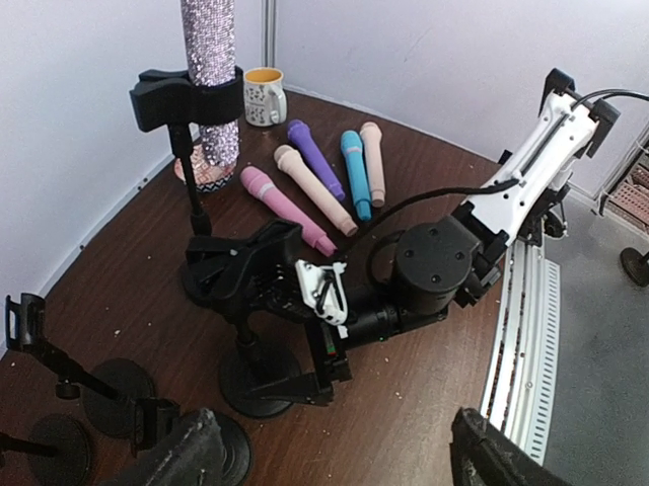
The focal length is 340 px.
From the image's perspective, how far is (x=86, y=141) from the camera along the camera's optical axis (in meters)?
0.460

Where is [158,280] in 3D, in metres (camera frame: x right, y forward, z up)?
(-0.277, 0.492, -0.044)

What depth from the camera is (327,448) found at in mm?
381

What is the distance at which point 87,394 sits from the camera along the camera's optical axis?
1.171ft

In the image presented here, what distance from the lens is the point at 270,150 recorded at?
0.700m

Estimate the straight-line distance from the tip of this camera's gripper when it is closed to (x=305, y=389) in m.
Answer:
0.183

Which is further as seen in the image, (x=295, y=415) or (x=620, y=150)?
(x=620, y=150)

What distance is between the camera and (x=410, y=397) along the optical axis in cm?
43.0

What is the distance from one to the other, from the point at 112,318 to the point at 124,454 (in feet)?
0.676

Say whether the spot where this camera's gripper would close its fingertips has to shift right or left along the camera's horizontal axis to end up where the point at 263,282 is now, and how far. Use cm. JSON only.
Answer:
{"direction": "left", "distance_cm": 5.0}

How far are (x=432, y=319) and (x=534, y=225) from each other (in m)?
0.496

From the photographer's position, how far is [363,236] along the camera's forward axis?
1.905ft

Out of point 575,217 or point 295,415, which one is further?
point 575,217

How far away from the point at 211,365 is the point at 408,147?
2.038 ft

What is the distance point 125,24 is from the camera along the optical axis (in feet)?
1.363

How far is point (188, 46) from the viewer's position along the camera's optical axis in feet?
0.709

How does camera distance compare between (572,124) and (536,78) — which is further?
(536,78)

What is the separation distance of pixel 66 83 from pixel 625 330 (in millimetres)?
1109

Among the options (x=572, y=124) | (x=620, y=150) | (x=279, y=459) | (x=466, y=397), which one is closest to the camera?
(x=572, y=124)

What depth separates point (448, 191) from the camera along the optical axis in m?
0.387

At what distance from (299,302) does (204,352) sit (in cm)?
27.2

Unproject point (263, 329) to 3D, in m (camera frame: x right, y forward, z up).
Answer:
(-0.099, 0.467, -0.108)

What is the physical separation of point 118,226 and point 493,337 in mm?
679

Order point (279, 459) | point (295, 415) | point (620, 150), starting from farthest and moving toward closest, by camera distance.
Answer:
point (620, 150)
point (295, 415)
point (279, 459)

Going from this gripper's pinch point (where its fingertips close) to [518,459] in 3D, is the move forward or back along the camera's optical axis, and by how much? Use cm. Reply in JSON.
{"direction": "back", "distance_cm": 3.2}

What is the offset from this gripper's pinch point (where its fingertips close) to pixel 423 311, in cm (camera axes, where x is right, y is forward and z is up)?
(7.0, 17.0, 0.7)

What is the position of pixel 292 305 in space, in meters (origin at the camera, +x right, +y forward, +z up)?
(-0.029, 0.236, -0.036)
